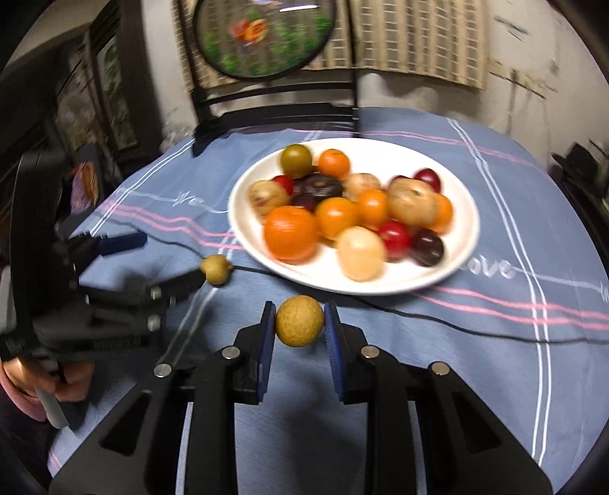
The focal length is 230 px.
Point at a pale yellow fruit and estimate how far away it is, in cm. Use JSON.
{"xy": [299, 322], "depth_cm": 10.9}
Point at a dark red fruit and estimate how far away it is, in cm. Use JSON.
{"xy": [428, 176], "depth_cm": 21.2}
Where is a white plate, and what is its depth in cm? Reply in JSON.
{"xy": [381, 158], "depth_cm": 28.8}
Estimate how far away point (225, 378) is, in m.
0.064
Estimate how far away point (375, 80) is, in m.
0.788
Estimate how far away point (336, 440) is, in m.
0.104
